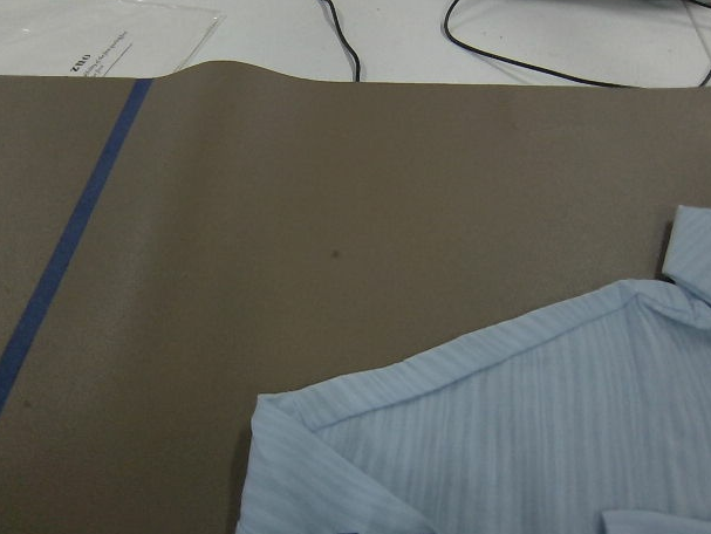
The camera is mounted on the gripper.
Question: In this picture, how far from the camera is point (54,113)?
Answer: 29.6 centimetres

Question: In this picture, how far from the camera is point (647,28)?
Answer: 49.8 centimetres

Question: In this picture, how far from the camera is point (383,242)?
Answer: 23.8 centimetres

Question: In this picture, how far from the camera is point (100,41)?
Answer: 51.2 centimetres

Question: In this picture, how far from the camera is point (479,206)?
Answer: 24.8 centimetres

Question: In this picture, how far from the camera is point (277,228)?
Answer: 24.4 centimetres

